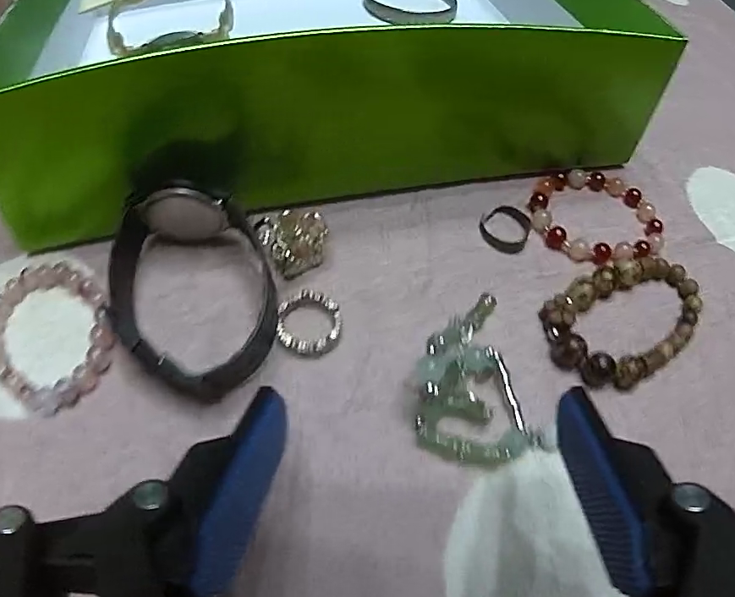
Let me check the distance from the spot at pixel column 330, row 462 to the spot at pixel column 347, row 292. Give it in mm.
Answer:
I'd say 60 millimetres.
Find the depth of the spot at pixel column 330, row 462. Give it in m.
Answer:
0.145 metres.
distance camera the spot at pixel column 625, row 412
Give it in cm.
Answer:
15.7 centimetres from the camera.
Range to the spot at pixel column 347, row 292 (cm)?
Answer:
Depth: 17.8 centimetres.
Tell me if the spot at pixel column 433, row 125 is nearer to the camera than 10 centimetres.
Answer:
no
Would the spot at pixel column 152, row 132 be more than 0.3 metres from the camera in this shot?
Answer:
no
